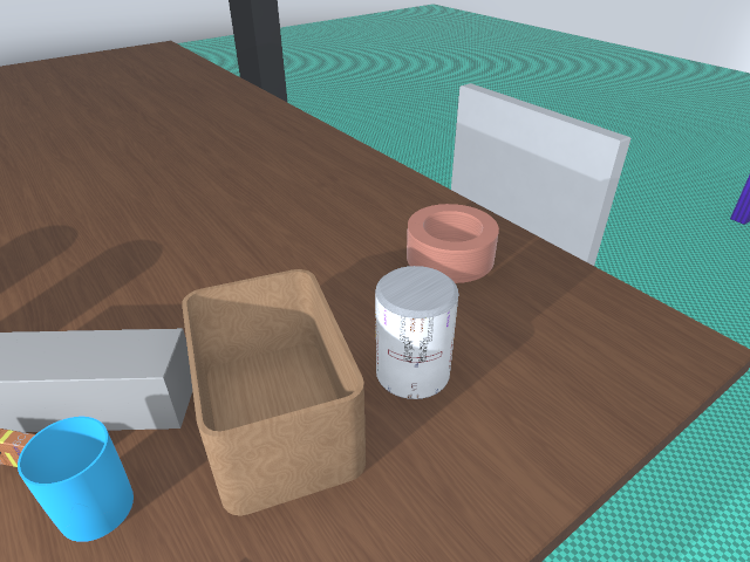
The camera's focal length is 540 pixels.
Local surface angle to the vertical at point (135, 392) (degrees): 0
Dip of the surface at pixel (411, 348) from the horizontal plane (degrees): 90
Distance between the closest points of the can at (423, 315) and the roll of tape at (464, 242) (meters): 0.12
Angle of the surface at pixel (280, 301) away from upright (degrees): 0
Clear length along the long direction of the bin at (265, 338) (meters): 0.17
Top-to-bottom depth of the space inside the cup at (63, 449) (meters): 0.07
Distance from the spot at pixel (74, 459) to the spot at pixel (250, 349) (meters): 0.18
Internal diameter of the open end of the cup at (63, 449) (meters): 0.06
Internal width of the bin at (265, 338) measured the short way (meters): 0.11
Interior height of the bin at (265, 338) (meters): 0.09
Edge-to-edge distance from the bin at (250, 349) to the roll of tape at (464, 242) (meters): 0.18
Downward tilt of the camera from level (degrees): 37
